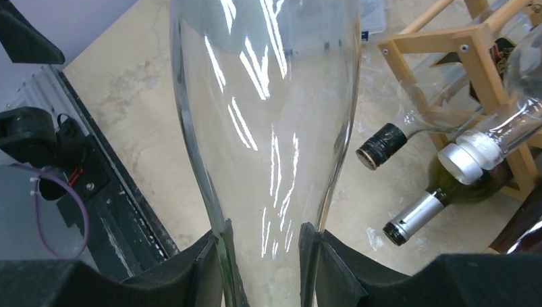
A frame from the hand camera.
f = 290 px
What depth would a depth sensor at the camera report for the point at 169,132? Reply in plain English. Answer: Roughly 0.571 meters.
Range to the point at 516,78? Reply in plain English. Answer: 0.222 meters.
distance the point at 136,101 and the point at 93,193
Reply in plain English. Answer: Straight line: 0.204 meters.
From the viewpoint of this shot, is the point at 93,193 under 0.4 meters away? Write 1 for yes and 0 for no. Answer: 0
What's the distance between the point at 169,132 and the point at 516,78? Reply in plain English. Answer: Somewhere around 0.521 meters.
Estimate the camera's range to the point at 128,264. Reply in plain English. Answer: Maybe 0.499 meters.
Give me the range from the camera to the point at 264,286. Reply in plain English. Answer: The point at 264,286 sits about 0.089 meters away.
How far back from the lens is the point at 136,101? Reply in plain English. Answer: Its depth is about 0.619 meters.
